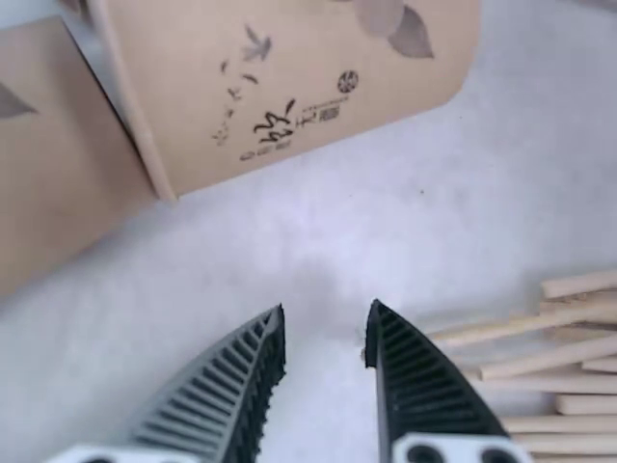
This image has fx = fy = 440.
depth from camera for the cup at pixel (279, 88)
8.6 centimetres.

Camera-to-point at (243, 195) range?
Approximately 13.0 centimetres.

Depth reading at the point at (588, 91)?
Estimated at 13.7 centimetres.

